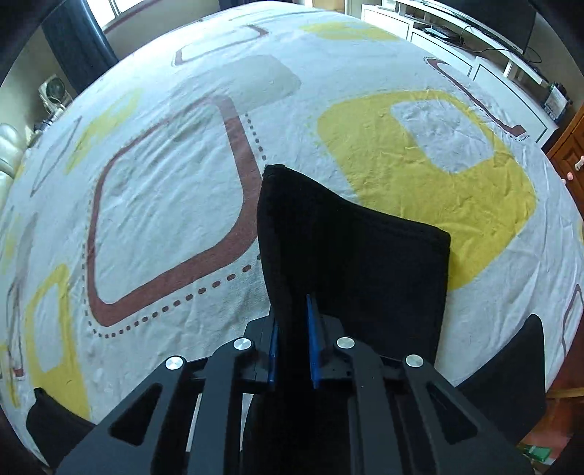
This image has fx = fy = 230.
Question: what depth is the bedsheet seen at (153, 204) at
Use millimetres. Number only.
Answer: 168

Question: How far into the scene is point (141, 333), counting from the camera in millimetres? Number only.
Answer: 129

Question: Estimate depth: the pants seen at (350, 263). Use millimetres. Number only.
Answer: 132

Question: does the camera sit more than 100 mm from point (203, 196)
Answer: Yes.

